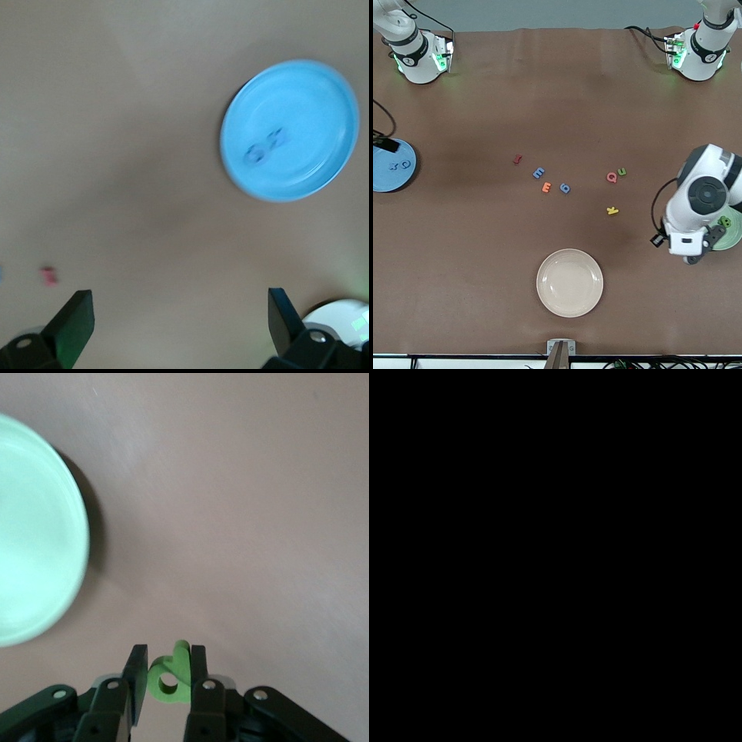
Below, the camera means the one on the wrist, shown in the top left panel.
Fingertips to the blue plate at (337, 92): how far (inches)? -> About 14.6 inches.
